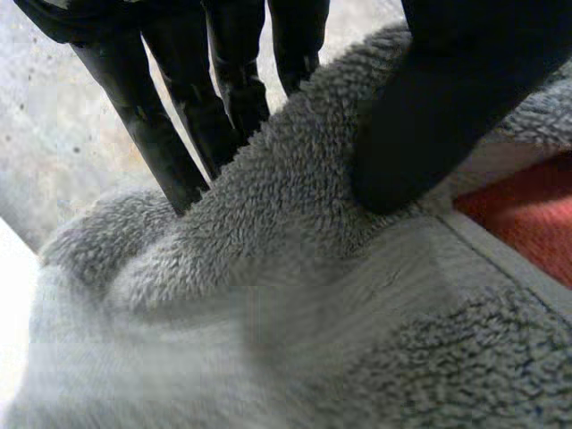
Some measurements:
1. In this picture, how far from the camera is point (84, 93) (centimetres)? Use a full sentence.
Measured from the camera, point (84, 93) is 45.7cm away.
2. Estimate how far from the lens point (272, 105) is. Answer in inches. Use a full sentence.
From the lens, point (272, 105) is about 18.0in away.
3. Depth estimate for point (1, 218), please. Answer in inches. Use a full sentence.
Point (1, 218) is at a depth of 17.0in.
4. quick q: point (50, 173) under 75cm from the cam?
yes
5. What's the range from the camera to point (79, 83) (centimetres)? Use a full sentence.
The camera sees point (79, 83) at a depth of 45.8cm.
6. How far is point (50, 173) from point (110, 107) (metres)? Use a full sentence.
The real-world distance between point (50, 173) and point (110, 107) is approximately 0.114m.
